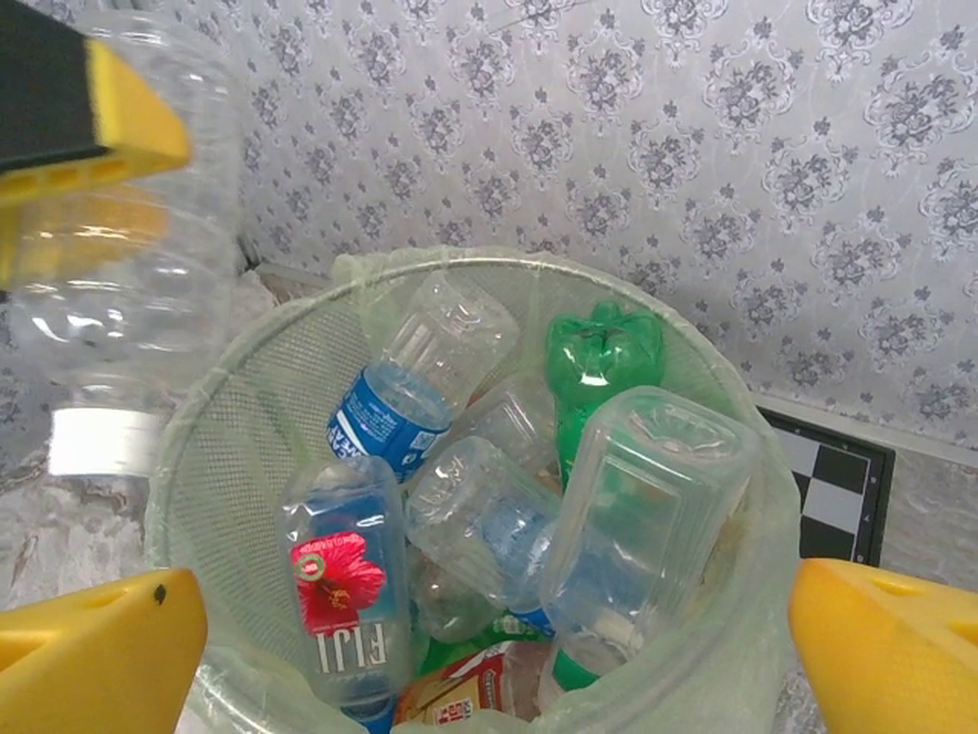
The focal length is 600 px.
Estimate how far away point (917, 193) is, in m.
0.454
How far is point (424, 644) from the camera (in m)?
0.327
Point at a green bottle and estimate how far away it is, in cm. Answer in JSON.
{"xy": [602, 355], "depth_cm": 28.1}
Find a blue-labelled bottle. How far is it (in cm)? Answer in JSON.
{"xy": [456, 332], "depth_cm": 31.5}
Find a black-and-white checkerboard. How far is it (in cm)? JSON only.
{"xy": [844, 474], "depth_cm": 50.4}
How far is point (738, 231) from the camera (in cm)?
53.9
